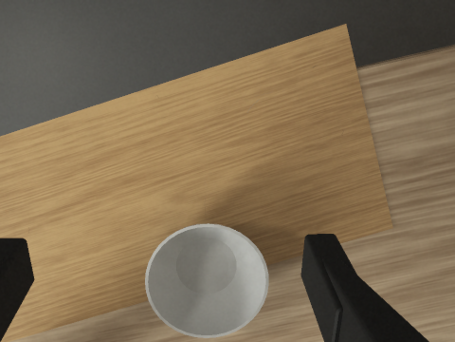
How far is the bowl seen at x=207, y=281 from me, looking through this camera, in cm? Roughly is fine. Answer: 46 cm from the camera.
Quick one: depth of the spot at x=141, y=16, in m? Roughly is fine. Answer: It's roughly 1.01 m from the lens.
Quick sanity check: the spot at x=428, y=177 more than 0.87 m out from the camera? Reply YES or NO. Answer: NO
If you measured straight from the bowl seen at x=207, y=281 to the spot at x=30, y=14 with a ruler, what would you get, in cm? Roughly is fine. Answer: Roughly 85 cm.
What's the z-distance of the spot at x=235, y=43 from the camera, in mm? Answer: Close to 1040 mm.
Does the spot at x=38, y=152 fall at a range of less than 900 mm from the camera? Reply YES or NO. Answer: YES
